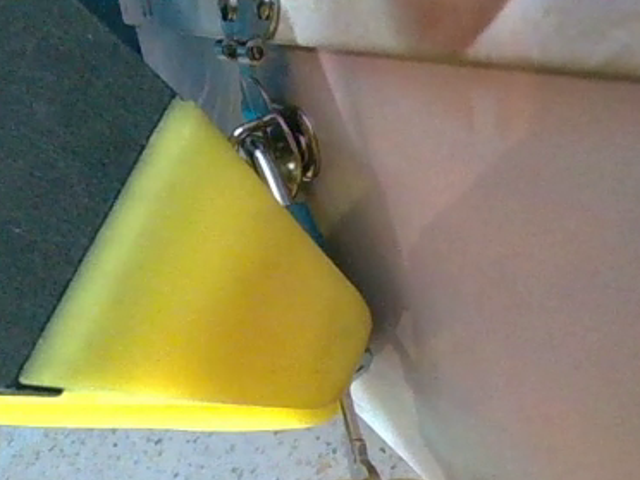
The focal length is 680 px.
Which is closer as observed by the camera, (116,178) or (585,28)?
(585,28)

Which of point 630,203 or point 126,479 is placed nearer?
point 630,203

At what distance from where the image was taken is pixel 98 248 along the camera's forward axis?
0.238 feet

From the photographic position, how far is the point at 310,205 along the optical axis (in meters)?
0.113

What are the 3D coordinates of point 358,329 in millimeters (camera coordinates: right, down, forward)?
(5, 12, 91)

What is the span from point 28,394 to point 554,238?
2.13 inches

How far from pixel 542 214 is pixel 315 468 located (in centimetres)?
19.5

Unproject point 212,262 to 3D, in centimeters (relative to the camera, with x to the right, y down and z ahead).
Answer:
(-1.2, 0.3, 7.7)

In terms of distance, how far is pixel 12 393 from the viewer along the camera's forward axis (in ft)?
0.226

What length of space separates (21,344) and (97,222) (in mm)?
14

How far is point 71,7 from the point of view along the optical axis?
0.080 m

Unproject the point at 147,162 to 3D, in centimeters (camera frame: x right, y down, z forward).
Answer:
(-1.9, -0.8, 7.6)

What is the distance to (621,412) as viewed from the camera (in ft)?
0.192

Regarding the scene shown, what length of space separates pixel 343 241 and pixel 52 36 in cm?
4.8

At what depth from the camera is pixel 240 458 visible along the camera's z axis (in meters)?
0.257

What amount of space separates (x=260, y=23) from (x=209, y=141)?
0.030 meters

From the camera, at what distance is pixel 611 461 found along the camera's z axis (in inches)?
2.44

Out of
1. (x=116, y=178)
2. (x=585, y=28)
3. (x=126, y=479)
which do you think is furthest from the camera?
(x=126, y=479)

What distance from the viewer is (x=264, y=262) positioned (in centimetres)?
8.1

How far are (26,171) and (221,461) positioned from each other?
0.209 metres

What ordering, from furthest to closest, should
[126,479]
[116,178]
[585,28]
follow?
1. [126,479]
2. [116,178]
3. [585,28]

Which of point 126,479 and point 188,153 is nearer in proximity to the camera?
point 188,153

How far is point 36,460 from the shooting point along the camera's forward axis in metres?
0.323
